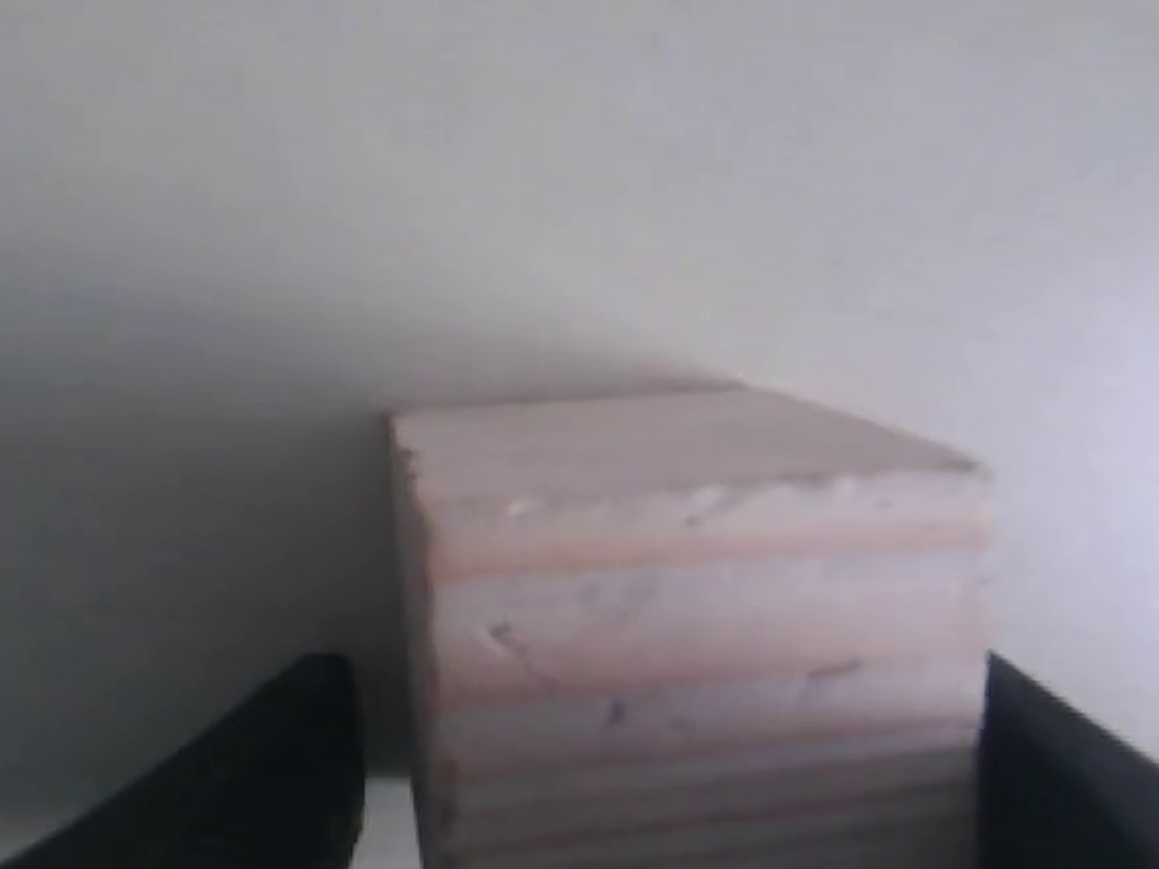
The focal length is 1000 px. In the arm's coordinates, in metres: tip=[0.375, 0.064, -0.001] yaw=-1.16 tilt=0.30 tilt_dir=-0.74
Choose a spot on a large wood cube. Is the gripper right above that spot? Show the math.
Large wood cube: pixel (700, 637)
Where the gripper would land: (644, 728)
Error right in the picture ≈ -0.007 m, after correcting for the viewing angle (in raw pixels, the point is right of the landing spot)
Error up in the picture ≈ 0.027 m
Picture right, in the arm's axes = (cos(yaw), sin(yaw)) = (cos(-1.16), sin(-1.16)) = (0.399, -0.917)
Picture up, in the arm's axes = (-sin(yaw), cos(yaw)) = (0.917, 0.399)
Move = error right · picture right + error up · picture up = -0.007 · (0.399, -0.917) + 0.027 · (0.917, 0.399) = (0.022, 0.017) m
Goal = tip + move = (0.375, 0.064) + (0.022, 0.017) = (0.397, 0.081) m
Distance to move = √(0.022² + 0.017²) = 0.028 m
Lined up (within 0.02 m)? 0.028 ≥ 0.02, so no
